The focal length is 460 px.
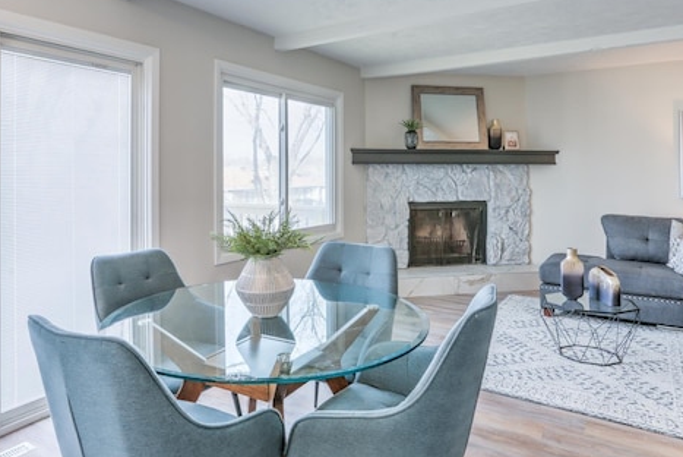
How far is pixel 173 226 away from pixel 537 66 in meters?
4.14

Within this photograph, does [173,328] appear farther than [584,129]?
No

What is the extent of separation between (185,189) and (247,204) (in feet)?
2.28

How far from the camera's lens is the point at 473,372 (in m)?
1.30

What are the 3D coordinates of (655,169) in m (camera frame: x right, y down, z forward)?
(3.37, -0.63, 4.76)

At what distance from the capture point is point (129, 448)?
113 centimetres

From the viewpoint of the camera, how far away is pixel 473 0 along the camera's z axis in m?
3.07

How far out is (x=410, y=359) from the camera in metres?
1.85

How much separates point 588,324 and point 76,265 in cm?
390

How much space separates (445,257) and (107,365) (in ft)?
16.0

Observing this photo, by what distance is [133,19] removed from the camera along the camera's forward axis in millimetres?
2945

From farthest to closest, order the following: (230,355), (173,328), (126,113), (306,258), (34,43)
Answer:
(306,258), (126,113), (34,43), (173,328), (230,355)

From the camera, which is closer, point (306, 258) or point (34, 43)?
point (34, 43)

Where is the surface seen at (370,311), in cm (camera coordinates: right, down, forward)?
(14, 38, 214)

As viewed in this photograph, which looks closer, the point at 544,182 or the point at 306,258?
the point at 306,258

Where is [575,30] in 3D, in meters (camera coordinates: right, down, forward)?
(1.92, -1.62, 3.66)

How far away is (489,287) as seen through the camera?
146cm

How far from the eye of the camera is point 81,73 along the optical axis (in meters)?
2.77

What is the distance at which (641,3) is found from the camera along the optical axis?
3090 mm

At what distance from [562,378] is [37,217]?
3208 millimetres

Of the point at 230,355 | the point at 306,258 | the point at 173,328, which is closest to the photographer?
the point at 230,355

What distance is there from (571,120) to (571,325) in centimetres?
257

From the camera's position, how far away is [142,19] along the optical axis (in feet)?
9.84
